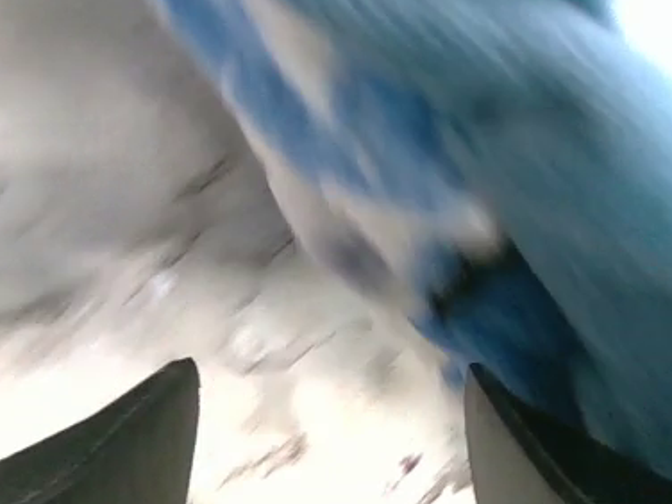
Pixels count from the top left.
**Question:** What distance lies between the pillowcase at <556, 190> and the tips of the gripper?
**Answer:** 6.8 cm

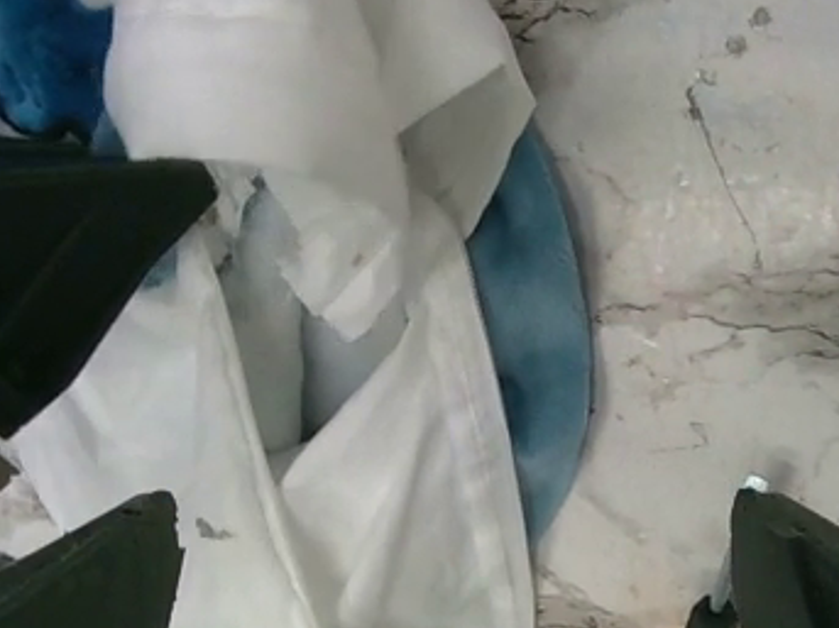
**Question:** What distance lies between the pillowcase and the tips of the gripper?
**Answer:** 9.8 cm

